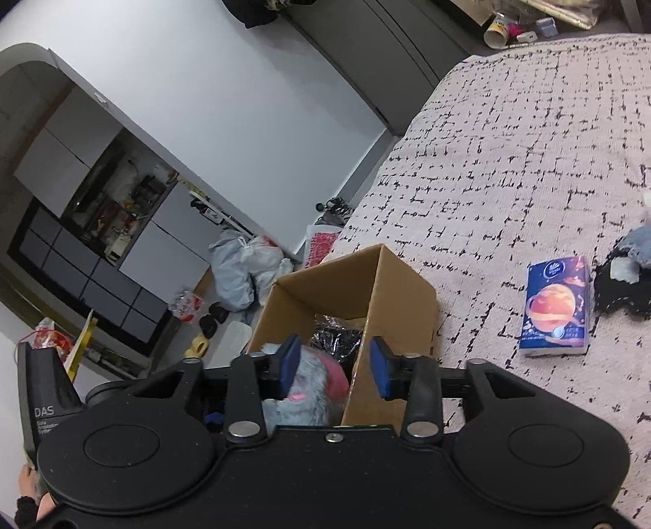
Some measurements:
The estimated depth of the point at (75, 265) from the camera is 2.1 meters.
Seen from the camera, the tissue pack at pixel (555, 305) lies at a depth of 0.2 meters.
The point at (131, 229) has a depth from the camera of 2.2 meters.
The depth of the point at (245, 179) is 1.3 meters.
